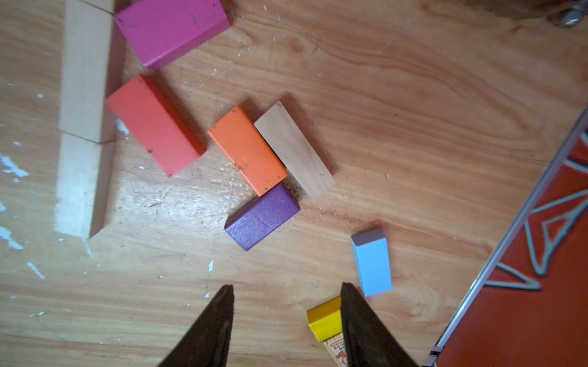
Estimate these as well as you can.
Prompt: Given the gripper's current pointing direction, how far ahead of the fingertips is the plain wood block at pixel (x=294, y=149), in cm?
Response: 9

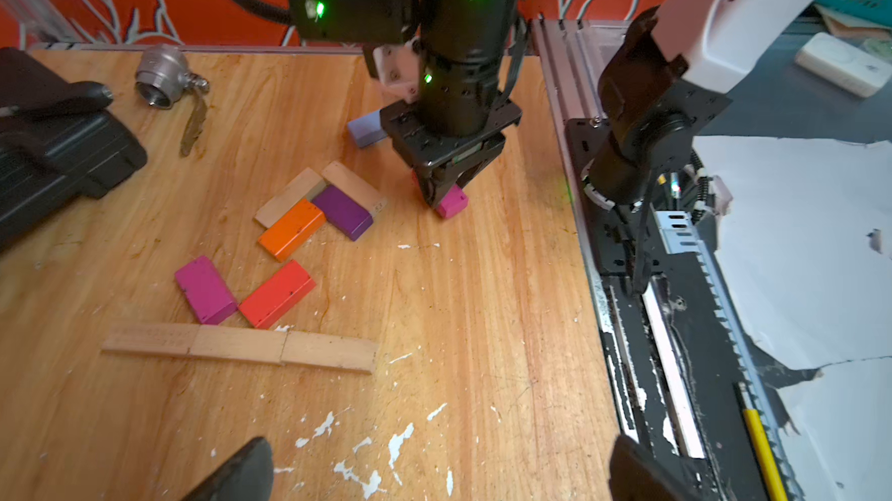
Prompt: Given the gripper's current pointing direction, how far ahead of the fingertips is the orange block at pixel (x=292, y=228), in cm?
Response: 25

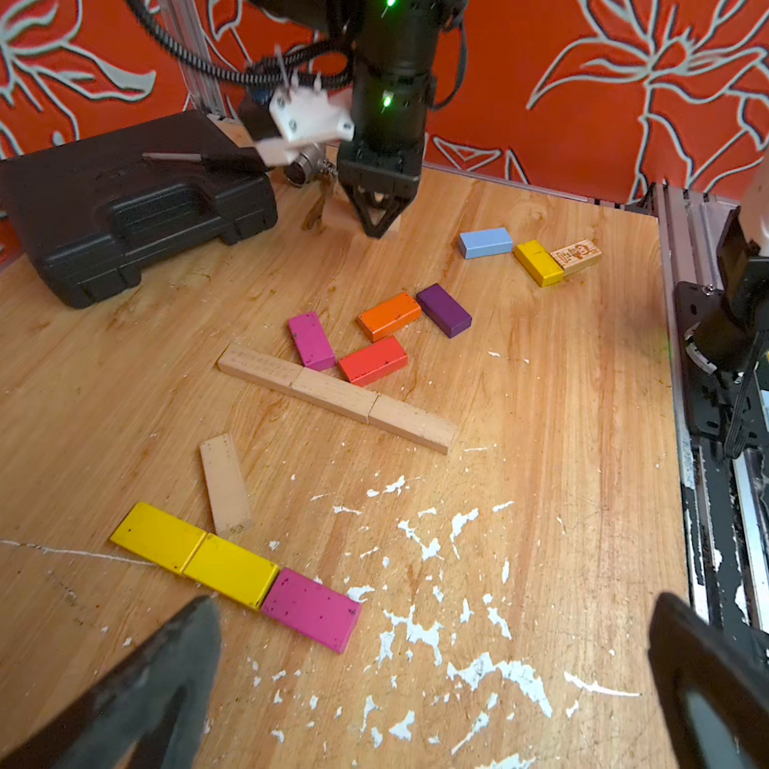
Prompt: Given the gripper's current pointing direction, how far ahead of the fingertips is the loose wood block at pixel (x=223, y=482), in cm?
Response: 20

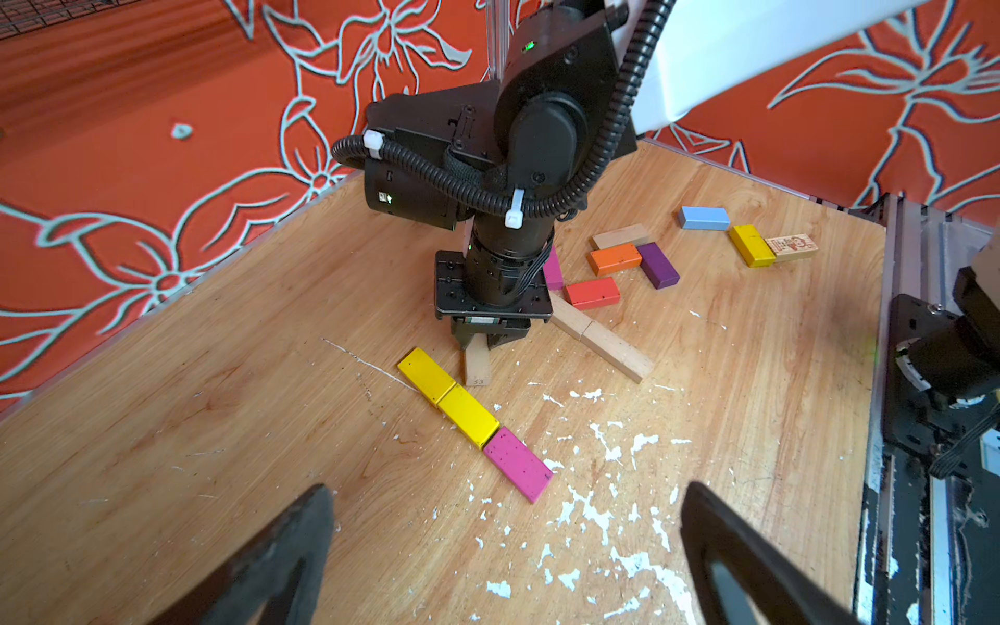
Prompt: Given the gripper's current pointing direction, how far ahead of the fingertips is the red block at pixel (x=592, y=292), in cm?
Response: 32

